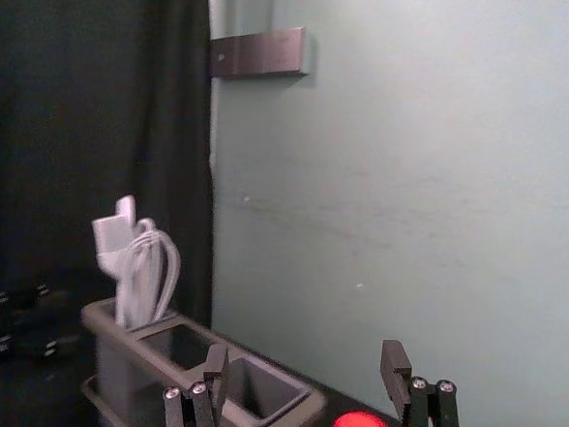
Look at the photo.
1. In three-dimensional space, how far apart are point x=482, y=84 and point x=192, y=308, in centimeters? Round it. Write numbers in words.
eighty-four centimetres
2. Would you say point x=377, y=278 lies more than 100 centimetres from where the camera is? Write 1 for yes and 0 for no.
0
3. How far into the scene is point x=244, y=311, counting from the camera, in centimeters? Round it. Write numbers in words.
one hundred centimetres
